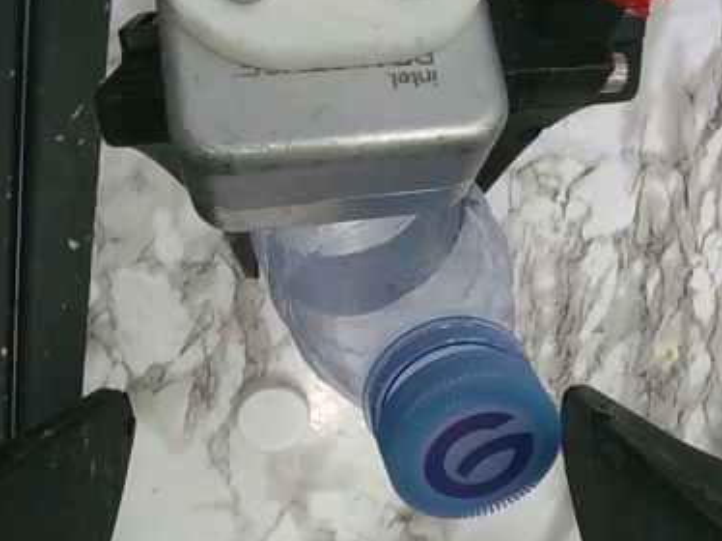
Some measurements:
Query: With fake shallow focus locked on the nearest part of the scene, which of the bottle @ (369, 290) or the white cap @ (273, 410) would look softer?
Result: the white cap
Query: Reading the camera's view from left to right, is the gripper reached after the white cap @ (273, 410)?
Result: yes
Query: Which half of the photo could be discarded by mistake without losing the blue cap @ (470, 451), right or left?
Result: left
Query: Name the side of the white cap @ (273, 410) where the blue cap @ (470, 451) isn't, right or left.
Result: left
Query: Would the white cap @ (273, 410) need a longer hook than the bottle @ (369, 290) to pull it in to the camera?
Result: yes
